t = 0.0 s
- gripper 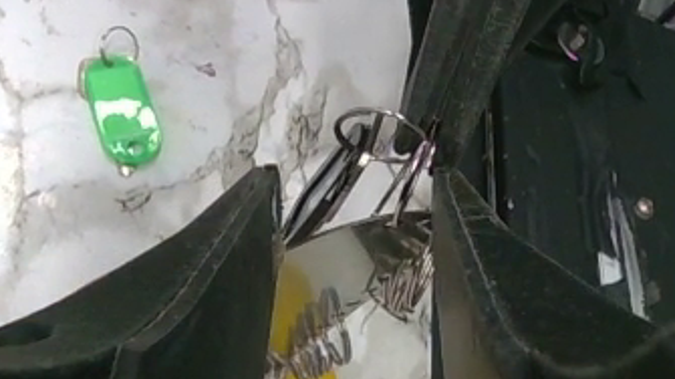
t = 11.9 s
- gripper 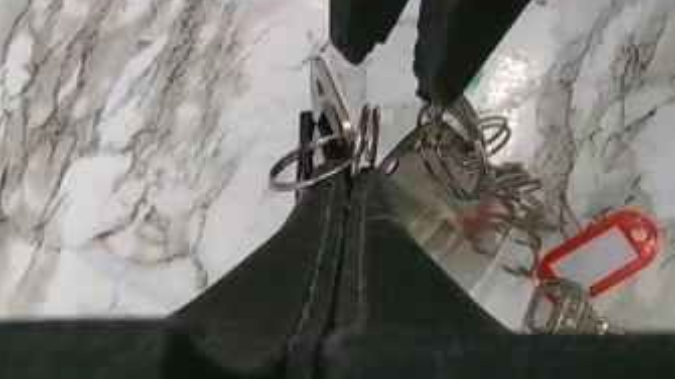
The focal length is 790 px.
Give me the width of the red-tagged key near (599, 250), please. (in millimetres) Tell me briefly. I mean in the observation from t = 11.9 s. Looks like 23 mm.
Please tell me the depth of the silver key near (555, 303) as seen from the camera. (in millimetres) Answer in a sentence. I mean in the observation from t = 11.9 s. That's 288 mm.
